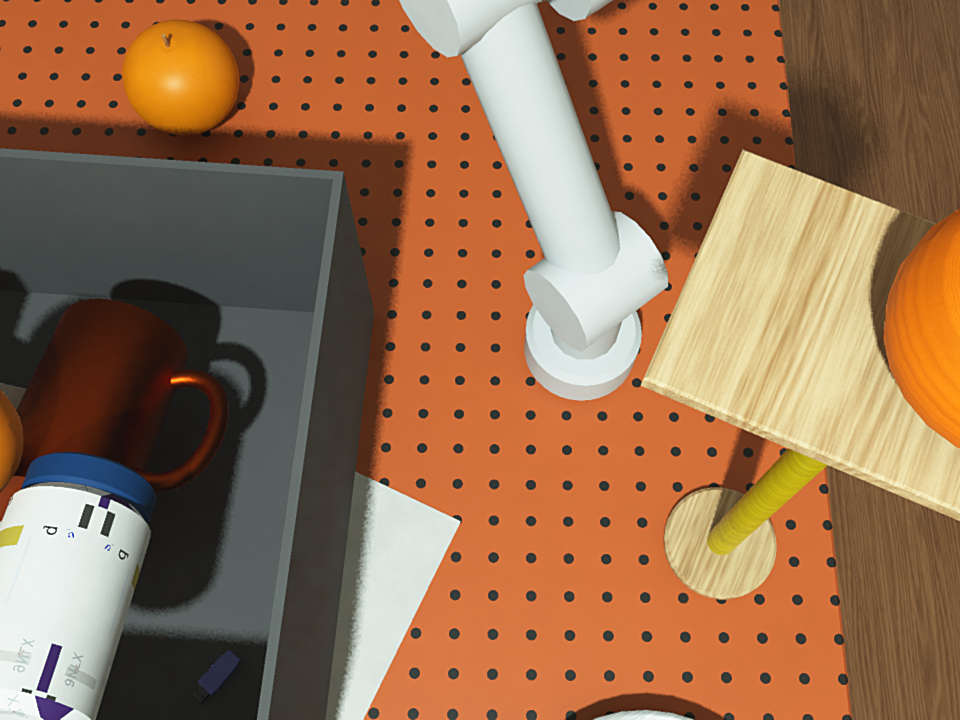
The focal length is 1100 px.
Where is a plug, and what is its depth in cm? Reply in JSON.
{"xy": [216, 676], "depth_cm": 60.2}
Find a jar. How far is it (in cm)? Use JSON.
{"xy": [68, 582], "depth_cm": 45.5}
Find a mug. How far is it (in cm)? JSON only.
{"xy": [113, 393], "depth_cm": 55.9}
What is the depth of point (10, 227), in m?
0.605
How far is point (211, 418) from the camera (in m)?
0.583
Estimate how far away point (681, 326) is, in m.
0.351
